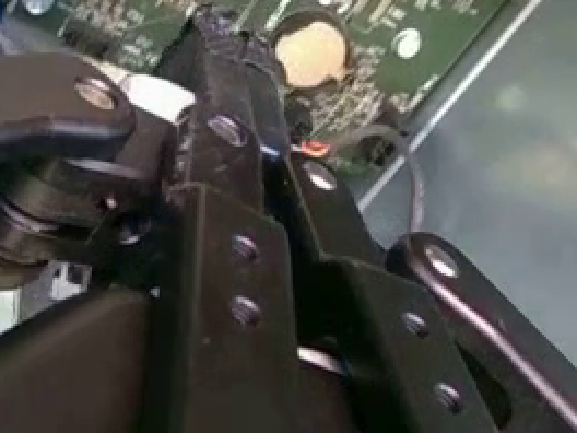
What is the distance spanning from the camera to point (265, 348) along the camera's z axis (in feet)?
0.267

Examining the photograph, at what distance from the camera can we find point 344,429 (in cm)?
8.8

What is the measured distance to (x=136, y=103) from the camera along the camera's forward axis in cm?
12.9

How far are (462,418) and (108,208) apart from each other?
0.163 feet

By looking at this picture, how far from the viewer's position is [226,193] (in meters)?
0.108

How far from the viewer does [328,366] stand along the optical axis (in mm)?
97

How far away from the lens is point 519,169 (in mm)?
218

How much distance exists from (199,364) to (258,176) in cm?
4.7

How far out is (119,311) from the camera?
8.3 centimetres

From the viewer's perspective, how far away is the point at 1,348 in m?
0.073

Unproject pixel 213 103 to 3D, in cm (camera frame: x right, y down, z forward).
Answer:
(-1.1, -1.7, 13.1)

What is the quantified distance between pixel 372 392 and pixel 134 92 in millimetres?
64

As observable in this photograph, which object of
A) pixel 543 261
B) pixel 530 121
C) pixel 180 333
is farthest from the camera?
pixel 530 121

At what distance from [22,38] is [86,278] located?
130mm

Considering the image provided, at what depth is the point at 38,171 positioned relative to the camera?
0.339 feet

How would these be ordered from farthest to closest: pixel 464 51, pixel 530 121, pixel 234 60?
1. pixel 464 51
2. pixel 530 121
3. pixel 234 60

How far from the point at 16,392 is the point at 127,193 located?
0.046m

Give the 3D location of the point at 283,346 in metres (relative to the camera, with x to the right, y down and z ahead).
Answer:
(-0.001, 0.012, 0.083)

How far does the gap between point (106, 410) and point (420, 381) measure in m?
0.032

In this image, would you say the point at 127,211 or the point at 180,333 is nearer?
the point at 180,333

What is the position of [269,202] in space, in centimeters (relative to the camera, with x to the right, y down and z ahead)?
(-0.3, -0.2, 12.6)

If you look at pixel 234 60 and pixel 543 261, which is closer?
pixel 234 60

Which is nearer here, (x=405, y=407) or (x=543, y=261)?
(x=405, y=407)
